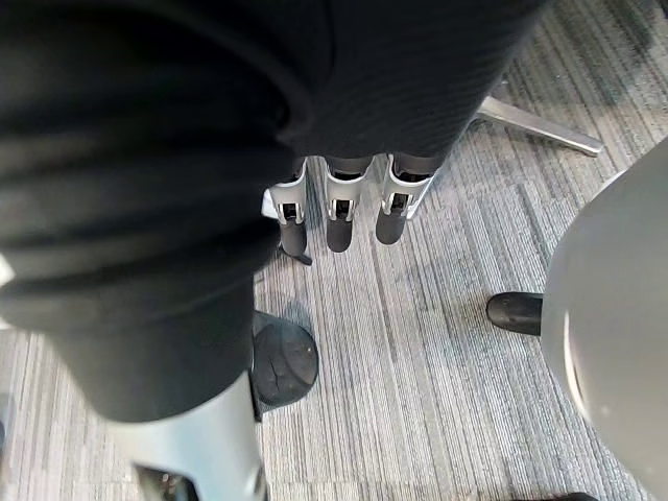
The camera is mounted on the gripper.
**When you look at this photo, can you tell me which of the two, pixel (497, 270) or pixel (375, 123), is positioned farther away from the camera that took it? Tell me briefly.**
As for pixel (497, 270) and pixel (375, 123), the farther away is pixel (497, 270).

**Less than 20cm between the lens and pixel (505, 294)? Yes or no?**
no

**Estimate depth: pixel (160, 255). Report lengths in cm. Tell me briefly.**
Looking through the camera, pixel (160, 255) is about 5.2cm away.

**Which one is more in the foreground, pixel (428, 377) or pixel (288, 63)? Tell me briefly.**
Between pixel (428, 377) and pixel (288, 63), the one closer to the camera is pixel (288, 63).

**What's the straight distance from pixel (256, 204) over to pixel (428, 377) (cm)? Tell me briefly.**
The Euclidean distance from pixel (256, 204) to pixel (428, 377) measures 56.5cm.

